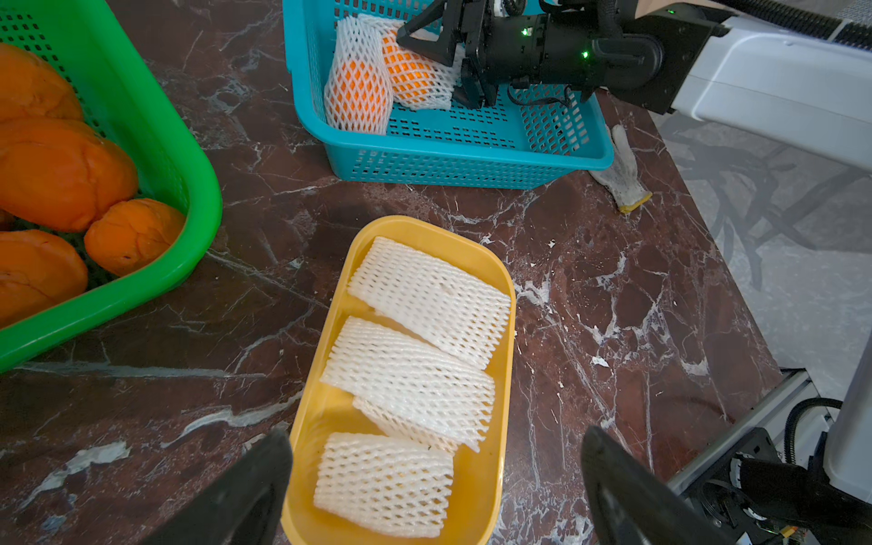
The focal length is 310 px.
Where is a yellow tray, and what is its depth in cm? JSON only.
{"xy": [431, 237], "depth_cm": 29.4}
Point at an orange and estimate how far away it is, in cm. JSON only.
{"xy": [141, 225], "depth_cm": 20.7}
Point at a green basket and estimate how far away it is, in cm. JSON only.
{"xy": [71, 31], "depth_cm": 23.8}
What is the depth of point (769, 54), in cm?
20.3
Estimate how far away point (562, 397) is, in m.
0.36
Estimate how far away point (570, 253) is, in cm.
43.8
